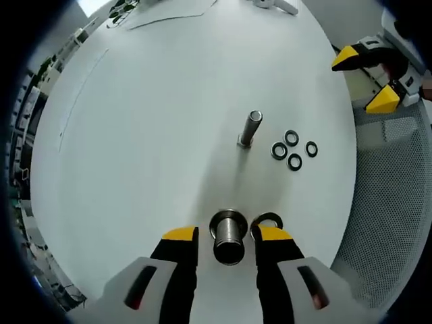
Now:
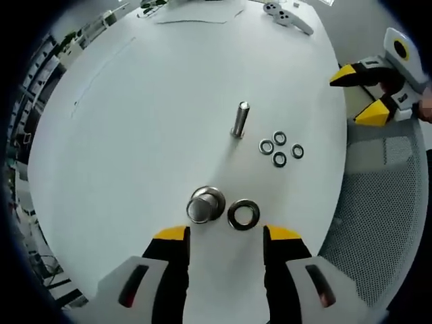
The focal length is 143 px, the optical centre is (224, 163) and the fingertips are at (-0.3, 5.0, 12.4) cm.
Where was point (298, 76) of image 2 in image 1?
[295, 63]
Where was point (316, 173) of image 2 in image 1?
[332, 169]
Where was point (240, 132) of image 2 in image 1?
[249, 141]
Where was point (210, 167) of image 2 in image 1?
[223, 185]
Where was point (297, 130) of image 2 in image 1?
[305, 125]
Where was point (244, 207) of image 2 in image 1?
[266, 220]
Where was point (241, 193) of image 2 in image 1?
[261, 206]
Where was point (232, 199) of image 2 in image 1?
[253, 215]
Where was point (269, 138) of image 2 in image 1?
[281, 140]
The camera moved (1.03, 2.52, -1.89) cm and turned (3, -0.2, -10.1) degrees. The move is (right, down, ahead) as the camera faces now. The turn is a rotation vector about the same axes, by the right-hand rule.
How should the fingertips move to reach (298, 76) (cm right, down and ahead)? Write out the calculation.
In image 1: (295, 63)
Lens distortion: too large to triangulate
Depth by eye ~ 19.6 cm
Right of the camera ~ 13.4 cm
Down from the camera ~ -15.7 cm
Offset = (right, down, depth) - fingertips = (13.4, -15.7, 19.6) - (-0.3, 5.0, 12.4) = (13.7, -20.7, 7.2) cm
Would closing now pinch that exact spot? no
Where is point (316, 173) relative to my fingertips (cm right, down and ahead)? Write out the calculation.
In image 1: (332, 169)
Lens distortion: too large to triangulate
Depth by eye ~ 16.3 cm
Right of the camera ~ 12.5 cm
Down from the camera ~ 1.3 cm
Offset = (right, down, depth) - fingertips = (12.5, 1.3, 16.3) - (-0.3, 5.0, 12.4) = (12.8, -3.7, 3.9) cm
Would closing now pinch that exact spot? no
